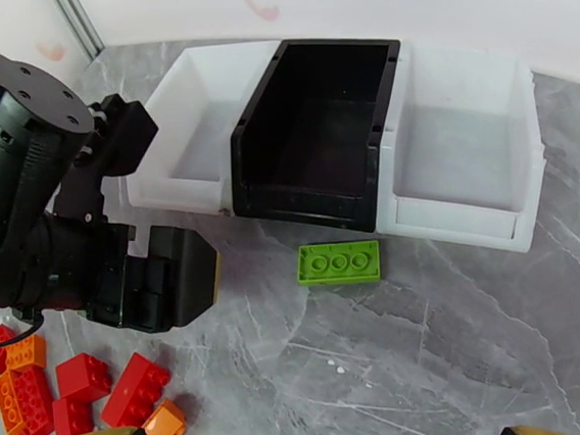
### Which way, right or left, should you tell someone standing behind the camera and facing the same way to turn so the orange lego seen at x=164, y=425 is straight ahead?
Left

### Does the orange lego seen at x=164, y=425 fall inside the right half of the frame?
No

### Is the arm more likely to bump nearby things while moving the green lego seen at x=335, y=263 than while moving the white box seen at x=460, y=149?
No

### If you could just squeeze the green lego seen at x=335, y=263 through an opening, would the white box seen at x=460, y=149 make it through that same opening?
No

